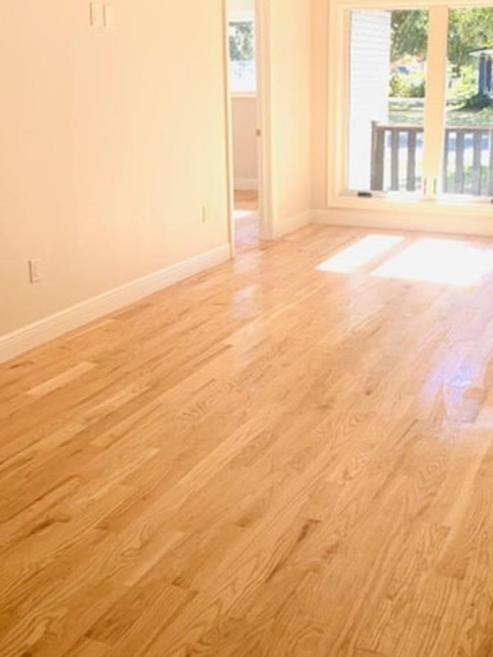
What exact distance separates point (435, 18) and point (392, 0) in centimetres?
40

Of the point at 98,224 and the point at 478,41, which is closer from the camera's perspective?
the point at 98,224

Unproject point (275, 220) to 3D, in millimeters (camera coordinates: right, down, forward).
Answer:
(245, -913, 7102)

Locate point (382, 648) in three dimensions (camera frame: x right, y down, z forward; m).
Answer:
(0.34, 0.80, 2.18)

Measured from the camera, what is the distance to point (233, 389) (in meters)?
3.86

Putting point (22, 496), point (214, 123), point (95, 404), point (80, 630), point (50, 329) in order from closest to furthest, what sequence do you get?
point (80, 630), point (22, 496), point (95, 404), point (50, 329), point (214, 123)

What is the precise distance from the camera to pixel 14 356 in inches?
171

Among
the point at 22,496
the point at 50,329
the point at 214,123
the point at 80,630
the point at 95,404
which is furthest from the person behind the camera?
the point at 214,123

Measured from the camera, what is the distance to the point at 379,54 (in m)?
7.30

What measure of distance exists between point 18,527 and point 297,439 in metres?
1.10

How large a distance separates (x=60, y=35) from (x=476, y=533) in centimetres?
319

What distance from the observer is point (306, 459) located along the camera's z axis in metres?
3.19

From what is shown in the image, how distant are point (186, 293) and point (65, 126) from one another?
139 centimetres

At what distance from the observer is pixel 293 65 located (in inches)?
279

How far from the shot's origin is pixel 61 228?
15.0ft

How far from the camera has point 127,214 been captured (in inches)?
201

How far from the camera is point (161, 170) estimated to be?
5.38 meters

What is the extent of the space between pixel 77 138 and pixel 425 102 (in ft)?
12.0

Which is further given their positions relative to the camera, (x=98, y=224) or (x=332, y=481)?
(x=98, y=224)

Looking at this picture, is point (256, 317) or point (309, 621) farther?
point (256, 317)

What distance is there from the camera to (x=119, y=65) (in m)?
4.84

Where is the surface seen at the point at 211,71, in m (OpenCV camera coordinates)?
(-0.24, -1.78, 5.79)

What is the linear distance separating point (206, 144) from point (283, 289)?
1.21 meters
